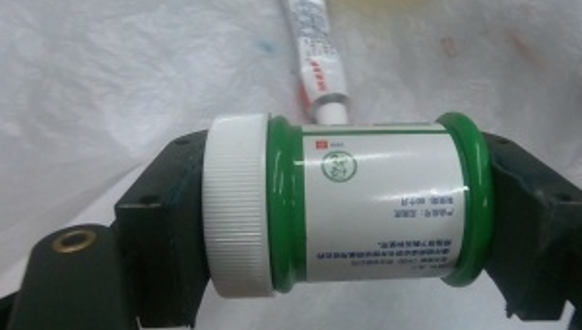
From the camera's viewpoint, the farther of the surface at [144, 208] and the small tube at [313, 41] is the small tube at [313, 41].
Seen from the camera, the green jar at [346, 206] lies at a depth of 3 inches.
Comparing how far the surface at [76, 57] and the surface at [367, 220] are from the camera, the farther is the surface at [76, 57].
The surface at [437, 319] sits 7 inches from the camera.
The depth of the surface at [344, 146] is 3 inches.
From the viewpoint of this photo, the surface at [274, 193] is 3 inches away.
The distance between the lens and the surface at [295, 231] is 3 inches.
